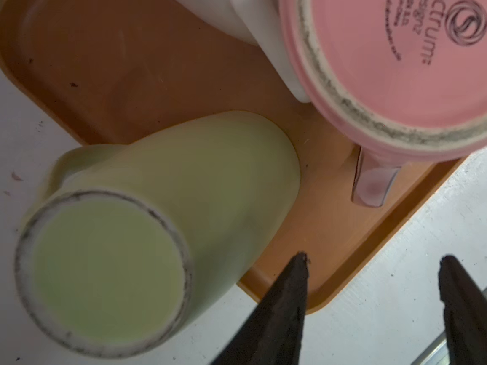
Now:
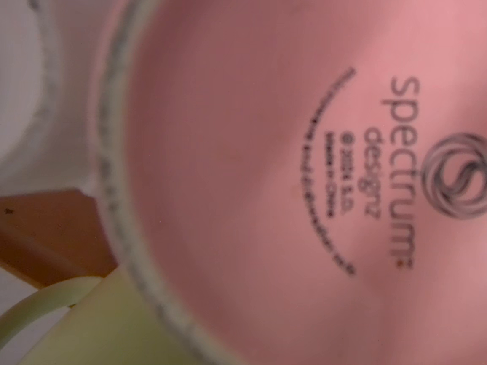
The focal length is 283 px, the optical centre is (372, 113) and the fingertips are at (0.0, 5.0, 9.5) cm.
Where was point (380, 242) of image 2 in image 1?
[416, 47]
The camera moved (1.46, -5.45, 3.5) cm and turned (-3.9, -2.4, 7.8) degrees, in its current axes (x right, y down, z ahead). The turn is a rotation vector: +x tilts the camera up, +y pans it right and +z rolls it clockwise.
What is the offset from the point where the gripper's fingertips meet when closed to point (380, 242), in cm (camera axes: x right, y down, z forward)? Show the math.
In image 1: (416, 47)
Lens distortion: small
Corrected for the turn = (416, 47) rotated by (3.9, 2.4, -7.8) degrees = (418, 19)
Parallax in y = 19 - 242 = -223 px
Pixels from centre = 19 - 113 = -94 px
Depth = (focal length * move down - pixels from centre * move ahead) / parallax = (283 * (-5.45) - (-94) * 3.5) / (-223) = (-1542.35 - (-329)) / (-223) = -1213.35 / (-223) = 5.4 cm
Right of the camera: about 0.1 cm
Down from the camera: about 2.3 cm
Offset = (right, down, depth) - fingertips = (0.1, 2.3, 5.4) - (0.0, 5.0, 9.5) = (0.1, -2.7, -4.1) cm
Between the fingers? no
